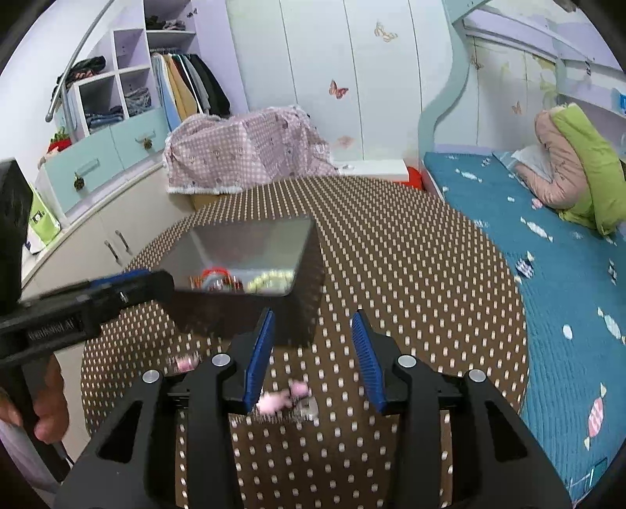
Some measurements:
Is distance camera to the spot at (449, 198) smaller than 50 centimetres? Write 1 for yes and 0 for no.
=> 0
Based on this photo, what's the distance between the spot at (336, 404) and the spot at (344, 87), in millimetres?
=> About 1583 millimetres.
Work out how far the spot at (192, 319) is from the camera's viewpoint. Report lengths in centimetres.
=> Looks like 19 centimetres.
